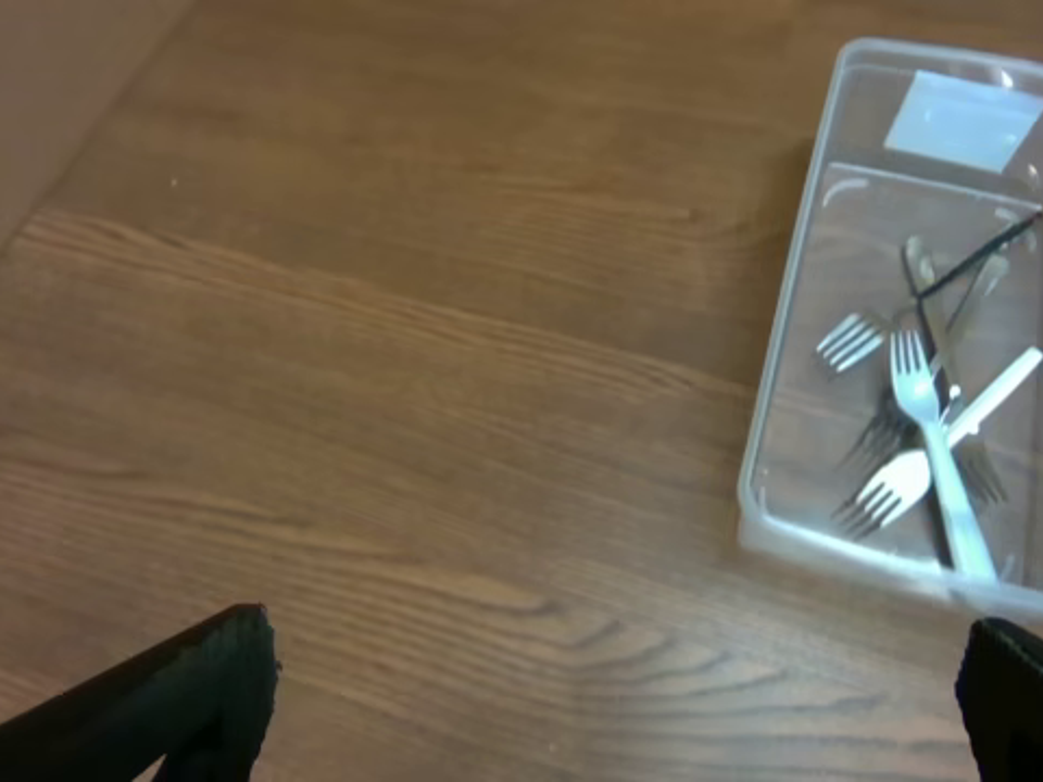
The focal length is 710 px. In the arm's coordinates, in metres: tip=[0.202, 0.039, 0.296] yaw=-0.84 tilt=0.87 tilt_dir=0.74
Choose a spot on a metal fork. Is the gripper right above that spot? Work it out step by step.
Metal fork: at (911, 379)
Spot straight below the gripper: (622, 689)
Gap right in the image ~ 0.171 m
Gap up in the image ~ 0.173 m
Image right, in the arm's axes = (cos(yaw), sin(yaw)) = (cos(-0.84), sin(-0.84)) = (0.667, -0.745)
Image up, in the arm's axes = (-sin(yaw), cos(yaw)) = (0.745, 0.667)
Move = gap right * image right + gap up * image up = 0.171 * (0.667, -0.745) + 0.173 * (0.745, 0.667) = (0.243, -0.012) m
Target = tip + move = (0.202, 0.039) + (0.243, -0.012) = (0.445, 0.027) m
Distance to move = sqrt(0.243**2 + (-0.012)**2) = 0.243 m
Lined up (within 0.02 m)? 0.243 >= 0.02, so no
